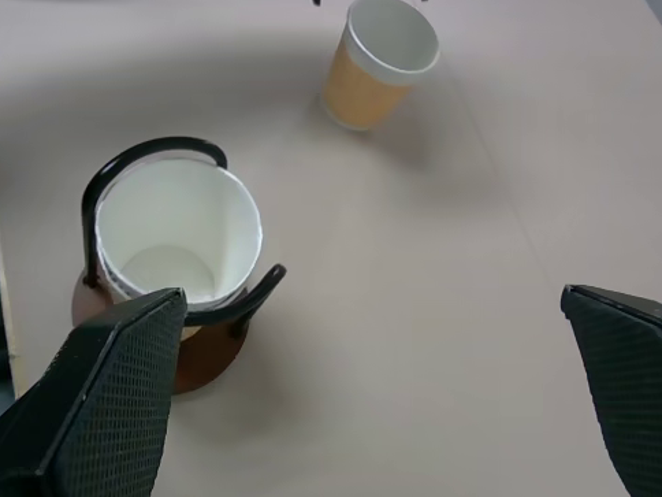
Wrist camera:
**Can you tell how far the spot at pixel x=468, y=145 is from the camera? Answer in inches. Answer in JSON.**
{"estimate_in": 20}

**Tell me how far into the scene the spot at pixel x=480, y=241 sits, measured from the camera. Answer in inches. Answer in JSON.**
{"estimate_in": 18}

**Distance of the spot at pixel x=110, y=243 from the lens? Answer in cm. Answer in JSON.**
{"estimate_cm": 28}

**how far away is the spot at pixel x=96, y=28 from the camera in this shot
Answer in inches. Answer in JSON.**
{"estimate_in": 16}

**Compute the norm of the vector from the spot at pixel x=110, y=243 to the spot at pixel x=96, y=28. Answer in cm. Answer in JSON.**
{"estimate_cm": 21}

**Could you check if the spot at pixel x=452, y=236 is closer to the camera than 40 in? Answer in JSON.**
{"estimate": true}

